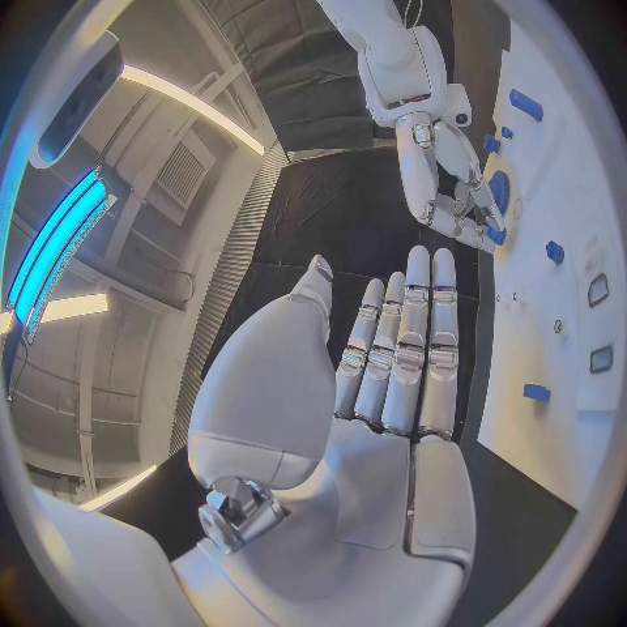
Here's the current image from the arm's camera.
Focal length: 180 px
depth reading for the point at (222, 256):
1.42 meters
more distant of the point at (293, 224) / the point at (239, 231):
the point at (239, 231)
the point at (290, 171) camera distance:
1.22 meters
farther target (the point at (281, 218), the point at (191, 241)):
the point at (191, 241)
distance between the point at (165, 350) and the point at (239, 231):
1.22 meters
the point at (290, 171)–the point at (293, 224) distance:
0.48 meters
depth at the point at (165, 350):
1.39 meters
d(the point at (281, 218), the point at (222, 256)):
0.68 meters
